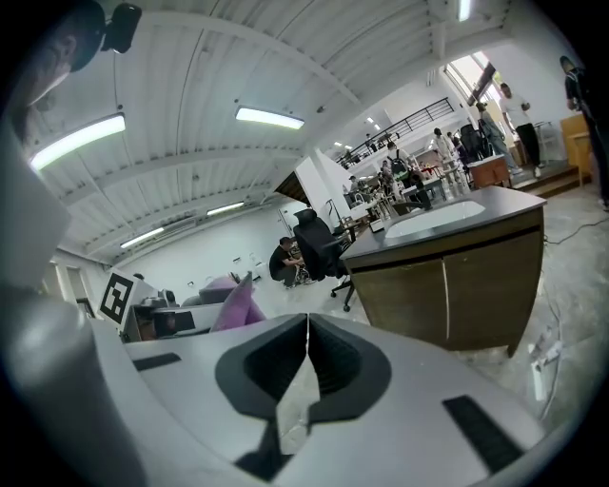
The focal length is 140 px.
1. Please tell me the depth of the spot at pixel (x=175, y=234) as seen from the camera. [meters] Use a full sentence.
The spot at pixel (x=175, y=234) has a depth from the camera of 3.47 meters.
2. Please tell me the depth of the spot at pixel (x=319, y=130) as seen from the camera. [meters] Use a full sentence.
The spot at pixel (x=319, y=130) has a depth from the camera of 2.87 meters.
3. Please tell me the depth of the spot at pixel (x=270, y=155) as seen from the camera. [meters] Use a full sentence.
The spot at pixel (x=270, y=155) has a depth from the camera of 2.86 meters.
